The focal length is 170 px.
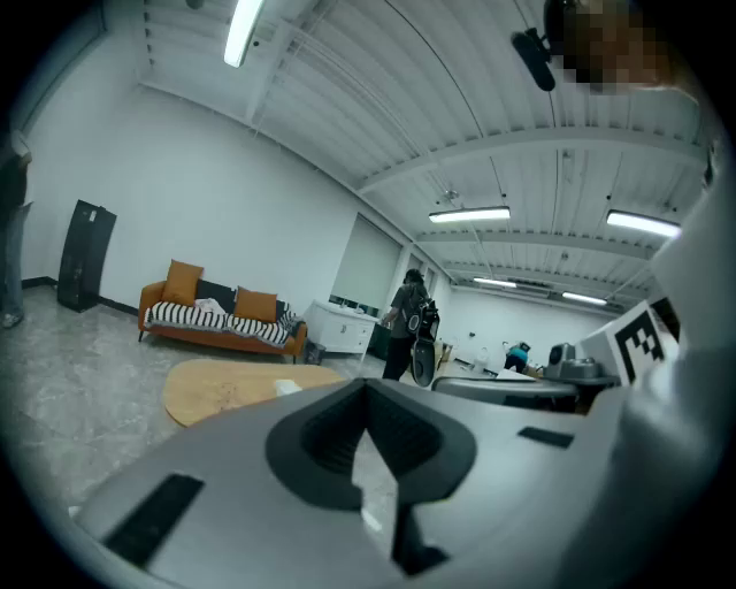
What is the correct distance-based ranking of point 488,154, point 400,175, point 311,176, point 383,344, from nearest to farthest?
point 488,154
point 400,175
point 311,176
point 383,344

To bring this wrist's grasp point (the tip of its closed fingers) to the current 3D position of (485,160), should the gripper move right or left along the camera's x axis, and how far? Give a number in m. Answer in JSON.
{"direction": "right", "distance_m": 1.360}

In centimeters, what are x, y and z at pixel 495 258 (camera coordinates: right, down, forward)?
(309.8, -90.1, 355.8)

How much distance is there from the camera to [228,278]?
1.834 meters

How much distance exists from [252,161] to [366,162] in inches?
61.02

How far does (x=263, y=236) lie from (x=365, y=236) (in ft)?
6.081

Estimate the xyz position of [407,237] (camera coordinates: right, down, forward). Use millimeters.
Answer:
(991, -1369, 3903)

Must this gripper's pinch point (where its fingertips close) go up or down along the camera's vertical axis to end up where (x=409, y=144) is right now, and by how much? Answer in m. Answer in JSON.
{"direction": "up", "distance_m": 1.837}

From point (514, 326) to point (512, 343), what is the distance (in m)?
0.526

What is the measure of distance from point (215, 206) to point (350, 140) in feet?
6.063

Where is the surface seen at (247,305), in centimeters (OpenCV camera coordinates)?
(-138.8, 11.3, 183.6)

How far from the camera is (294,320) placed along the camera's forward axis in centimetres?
200.7

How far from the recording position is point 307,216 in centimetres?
236.0

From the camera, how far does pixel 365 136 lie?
1676 millimetres

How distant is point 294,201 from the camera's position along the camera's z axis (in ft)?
7.190

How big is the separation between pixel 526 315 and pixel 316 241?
19.497 feet

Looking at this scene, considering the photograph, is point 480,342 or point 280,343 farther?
point 480,342

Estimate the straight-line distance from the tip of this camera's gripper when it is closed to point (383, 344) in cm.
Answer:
348.7

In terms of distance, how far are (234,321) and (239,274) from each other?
696 mm

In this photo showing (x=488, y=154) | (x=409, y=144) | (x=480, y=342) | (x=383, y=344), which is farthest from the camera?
(x=480, y=342)

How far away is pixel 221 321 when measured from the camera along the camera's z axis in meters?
1.418

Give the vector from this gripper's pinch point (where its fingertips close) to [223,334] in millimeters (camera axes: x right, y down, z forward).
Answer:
(-1336, 307, 1245)

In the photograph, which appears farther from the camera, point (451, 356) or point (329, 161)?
point (451, 356)

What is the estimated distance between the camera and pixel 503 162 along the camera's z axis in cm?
135.5

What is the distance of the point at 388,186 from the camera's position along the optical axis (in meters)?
2.531

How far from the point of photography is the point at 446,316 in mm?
5707
